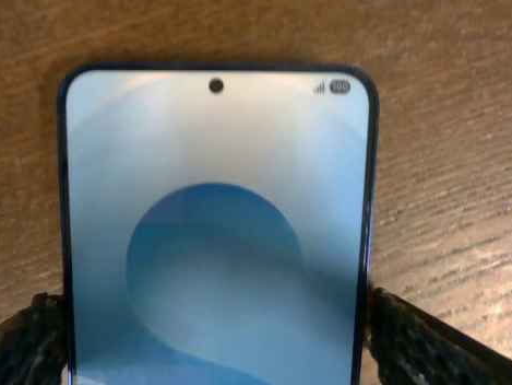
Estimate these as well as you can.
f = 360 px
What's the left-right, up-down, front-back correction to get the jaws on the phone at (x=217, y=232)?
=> left: 0mm, up: 27mm and back: 1mm
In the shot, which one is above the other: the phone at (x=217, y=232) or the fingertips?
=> the phone at (x=217, y=232)
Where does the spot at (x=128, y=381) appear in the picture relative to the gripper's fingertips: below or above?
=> below
